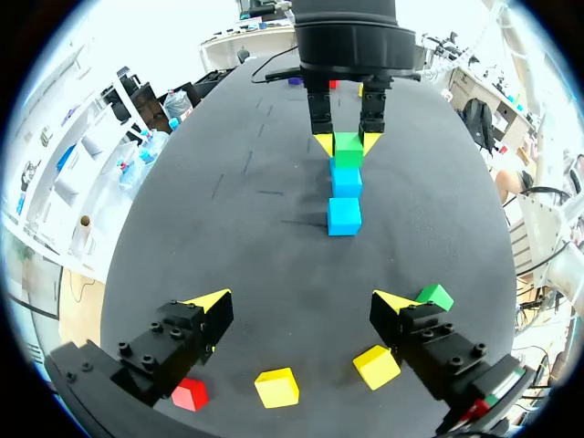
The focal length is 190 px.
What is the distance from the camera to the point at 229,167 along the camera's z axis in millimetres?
257

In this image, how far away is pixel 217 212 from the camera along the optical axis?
22.6 cm

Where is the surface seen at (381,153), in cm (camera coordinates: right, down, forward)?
(12.2, -10.4, 25.7)

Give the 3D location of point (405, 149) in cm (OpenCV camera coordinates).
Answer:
(17.0, -12.0, 26.2)

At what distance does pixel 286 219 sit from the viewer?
0.217 m

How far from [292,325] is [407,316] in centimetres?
13.2

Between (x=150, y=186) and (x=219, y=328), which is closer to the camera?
(x=219, y=328)

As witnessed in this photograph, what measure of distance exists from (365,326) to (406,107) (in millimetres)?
431

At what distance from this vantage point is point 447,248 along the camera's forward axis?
0.623ft

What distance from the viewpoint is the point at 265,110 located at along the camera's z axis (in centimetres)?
31.8

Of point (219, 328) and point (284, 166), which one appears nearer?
point (219, 328)

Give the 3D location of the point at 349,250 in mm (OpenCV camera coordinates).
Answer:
(51, 29, 198)

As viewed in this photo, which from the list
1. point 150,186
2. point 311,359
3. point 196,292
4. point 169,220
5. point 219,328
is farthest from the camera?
point 150,186

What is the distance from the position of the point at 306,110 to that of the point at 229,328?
35.7 cm

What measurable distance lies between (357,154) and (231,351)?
24.5 cm

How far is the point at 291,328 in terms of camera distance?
167mm

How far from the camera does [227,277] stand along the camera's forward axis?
19.0cm

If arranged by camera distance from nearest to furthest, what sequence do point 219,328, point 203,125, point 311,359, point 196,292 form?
point 219,328, point 311,359, point 196,292, point 203,125

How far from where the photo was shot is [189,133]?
1.013ft

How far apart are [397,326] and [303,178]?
20.5cm

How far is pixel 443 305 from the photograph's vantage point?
5.39 inches

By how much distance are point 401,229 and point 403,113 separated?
0.276m

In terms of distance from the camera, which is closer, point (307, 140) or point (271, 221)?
point (271, 221)
